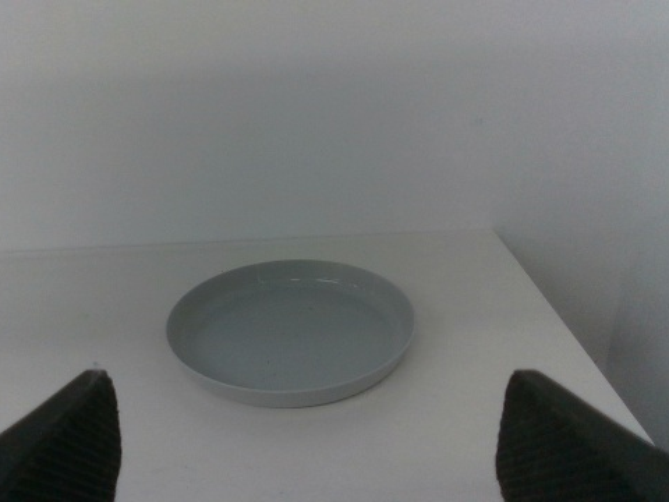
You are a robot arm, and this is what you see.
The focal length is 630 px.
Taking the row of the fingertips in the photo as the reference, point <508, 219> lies above it.
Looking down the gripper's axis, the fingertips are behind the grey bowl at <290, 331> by 33.7 cm.
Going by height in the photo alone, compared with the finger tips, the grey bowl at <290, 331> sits higher.
